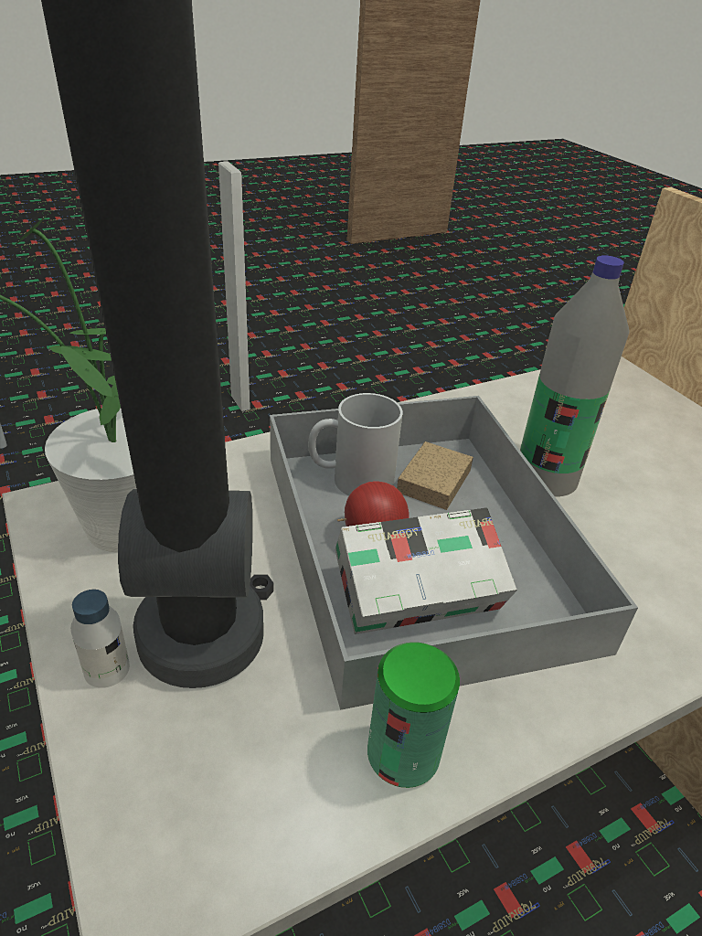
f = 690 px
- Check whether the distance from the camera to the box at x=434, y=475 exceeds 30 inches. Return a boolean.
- true
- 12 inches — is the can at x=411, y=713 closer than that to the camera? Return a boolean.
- false
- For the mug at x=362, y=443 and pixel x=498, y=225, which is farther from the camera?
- pixel x=498, y=225
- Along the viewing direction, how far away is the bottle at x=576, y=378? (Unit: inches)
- 32.4 inches
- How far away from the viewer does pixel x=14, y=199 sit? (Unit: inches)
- 158.0 inches
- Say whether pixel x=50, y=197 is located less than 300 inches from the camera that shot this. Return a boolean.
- true
